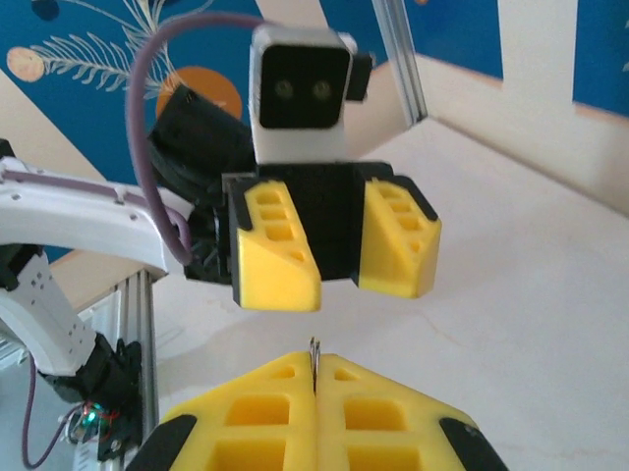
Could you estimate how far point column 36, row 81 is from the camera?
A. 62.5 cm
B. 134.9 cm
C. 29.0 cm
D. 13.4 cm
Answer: A
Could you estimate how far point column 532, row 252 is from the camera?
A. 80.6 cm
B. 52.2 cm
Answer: B
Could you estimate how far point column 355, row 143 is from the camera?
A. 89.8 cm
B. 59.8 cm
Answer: A
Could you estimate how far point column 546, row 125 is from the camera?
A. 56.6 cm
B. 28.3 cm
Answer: A
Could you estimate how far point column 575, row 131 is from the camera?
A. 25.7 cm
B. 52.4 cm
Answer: B
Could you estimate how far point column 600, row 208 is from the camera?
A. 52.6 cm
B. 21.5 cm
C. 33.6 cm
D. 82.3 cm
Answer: A
